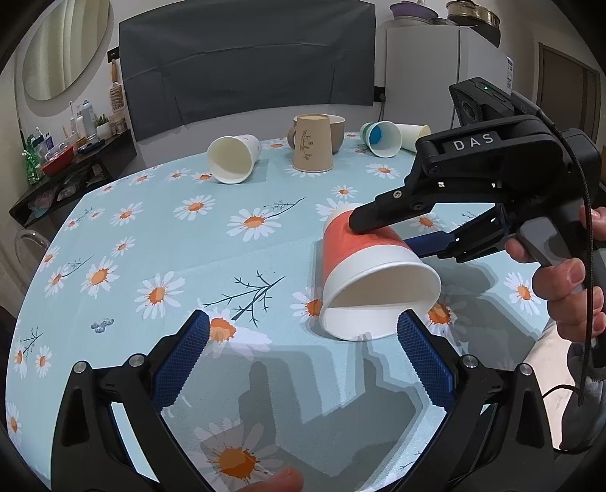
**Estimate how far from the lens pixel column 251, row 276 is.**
198 millimetres.

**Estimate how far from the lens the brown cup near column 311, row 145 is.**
331 millimetres.

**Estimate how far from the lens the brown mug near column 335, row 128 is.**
373 millimetres.

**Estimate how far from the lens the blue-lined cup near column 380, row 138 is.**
472 millimetres.

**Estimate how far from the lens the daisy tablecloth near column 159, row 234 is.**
245 millimetres.

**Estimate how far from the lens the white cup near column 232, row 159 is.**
322 millimetres.

